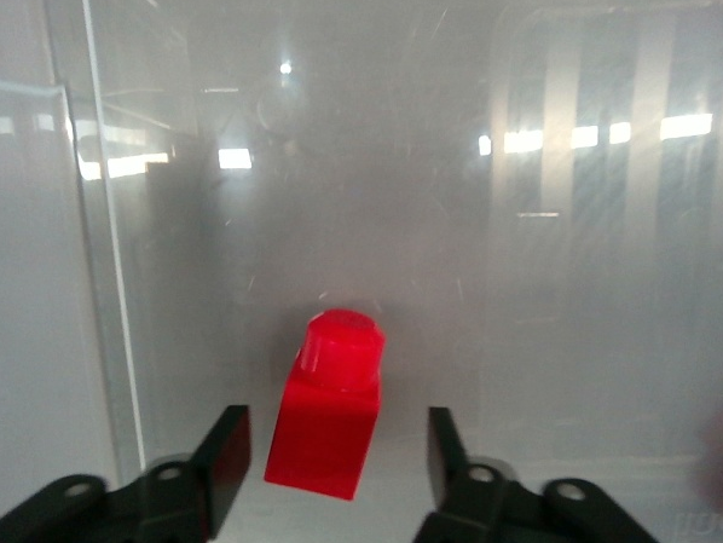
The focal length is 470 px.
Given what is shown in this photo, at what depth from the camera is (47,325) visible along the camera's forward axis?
0.601 ft

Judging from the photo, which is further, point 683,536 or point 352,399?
point 683,536

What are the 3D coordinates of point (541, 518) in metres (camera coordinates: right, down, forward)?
(0.040, 0.055, 0.104)

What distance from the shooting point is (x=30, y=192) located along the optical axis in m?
0.172

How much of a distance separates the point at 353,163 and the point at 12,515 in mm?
132

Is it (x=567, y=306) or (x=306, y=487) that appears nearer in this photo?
(x=306, y=487)

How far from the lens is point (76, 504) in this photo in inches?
3.96

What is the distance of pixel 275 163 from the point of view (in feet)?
0.547

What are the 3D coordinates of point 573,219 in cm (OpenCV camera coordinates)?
(7.7, -1.9, 16.8)

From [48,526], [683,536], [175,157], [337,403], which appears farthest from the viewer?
[683,536]

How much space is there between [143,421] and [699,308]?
222 mm

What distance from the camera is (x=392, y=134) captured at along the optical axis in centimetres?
16.3

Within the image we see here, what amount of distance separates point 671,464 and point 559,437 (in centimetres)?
4.8

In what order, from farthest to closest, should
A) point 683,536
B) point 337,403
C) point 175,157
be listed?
point 683,536, point 175,157, point 337,403

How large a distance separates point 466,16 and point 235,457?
16.0cm

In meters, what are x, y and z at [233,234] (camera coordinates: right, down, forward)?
(-0.047, -0.014, 0.173)

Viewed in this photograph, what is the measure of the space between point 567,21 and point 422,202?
76 millimetres

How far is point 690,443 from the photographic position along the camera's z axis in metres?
0.186

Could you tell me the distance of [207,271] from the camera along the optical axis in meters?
0.176

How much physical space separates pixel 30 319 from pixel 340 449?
0.132 metres

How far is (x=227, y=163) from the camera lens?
16.7 centimetres

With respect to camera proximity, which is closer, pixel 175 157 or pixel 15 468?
pixel 175 157

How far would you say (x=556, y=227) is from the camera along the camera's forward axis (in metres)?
0.168
